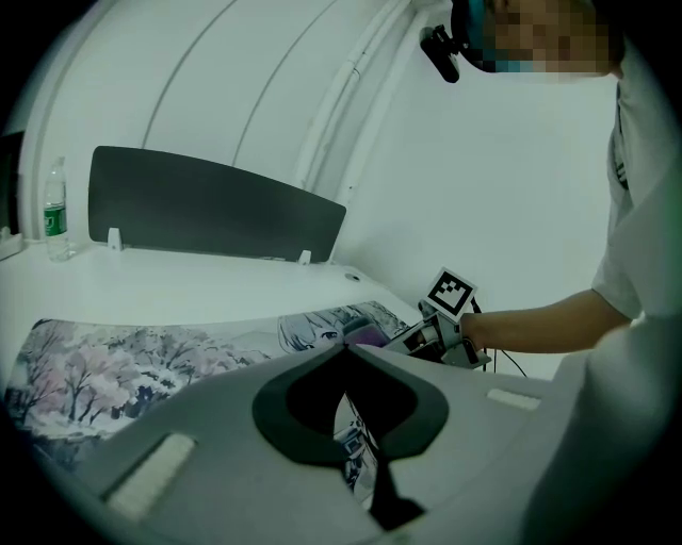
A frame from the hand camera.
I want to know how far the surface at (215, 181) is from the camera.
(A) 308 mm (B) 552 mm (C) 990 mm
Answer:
(A) 308 mm
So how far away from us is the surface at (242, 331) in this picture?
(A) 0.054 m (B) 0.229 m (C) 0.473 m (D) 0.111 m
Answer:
(B) 0.229 m
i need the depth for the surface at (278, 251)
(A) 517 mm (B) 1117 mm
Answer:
(A) 517 mm
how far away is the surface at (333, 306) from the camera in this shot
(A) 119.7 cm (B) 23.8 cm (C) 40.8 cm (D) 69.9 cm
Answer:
(C) 40.8 cm
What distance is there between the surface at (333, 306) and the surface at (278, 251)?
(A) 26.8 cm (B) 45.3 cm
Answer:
(A) 26.8 cm
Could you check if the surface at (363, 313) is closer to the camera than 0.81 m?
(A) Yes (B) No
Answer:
(A) Yes
